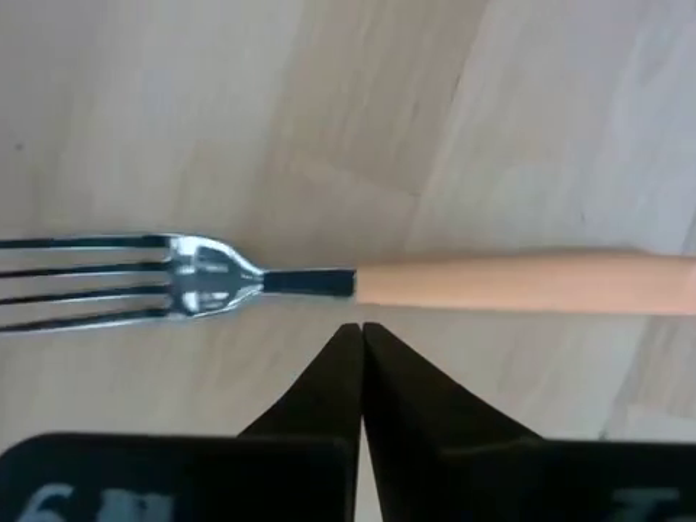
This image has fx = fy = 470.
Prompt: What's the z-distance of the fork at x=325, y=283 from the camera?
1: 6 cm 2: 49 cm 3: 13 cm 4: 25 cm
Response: 3

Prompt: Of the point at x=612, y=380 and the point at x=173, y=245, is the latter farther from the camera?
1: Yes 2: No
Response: 2

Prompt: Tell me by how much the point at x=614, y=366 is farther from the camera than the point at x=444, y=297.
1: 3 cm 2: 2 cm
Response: 1

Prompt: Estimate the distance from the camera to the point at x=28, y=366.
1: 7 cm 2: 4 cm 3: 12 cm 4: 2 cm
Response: 3

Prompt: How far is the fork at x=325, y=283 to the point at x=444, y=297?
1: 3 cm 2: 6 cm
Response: 1

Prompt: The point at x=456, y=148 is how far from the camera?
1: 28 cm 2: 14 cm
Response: 2

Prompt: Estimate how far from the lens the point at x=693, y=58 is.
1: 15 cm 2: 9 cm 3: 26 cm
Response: 1

